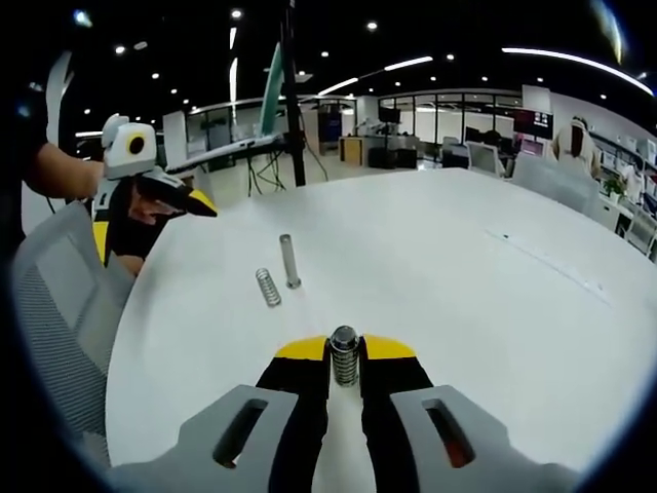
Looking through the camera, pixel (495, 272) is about 0.224 m away.
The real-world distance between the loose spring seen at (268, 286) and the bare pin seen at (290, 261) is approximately 0.038 m.
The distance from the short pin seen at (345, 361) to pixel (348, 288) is 0.117 m.
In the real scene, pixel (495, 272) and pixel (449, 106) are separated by 6.297 m, point to point.
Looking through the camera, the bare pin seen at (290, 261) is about 0.212 m away.
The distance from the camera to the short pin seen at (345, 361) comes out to 0.109 m.
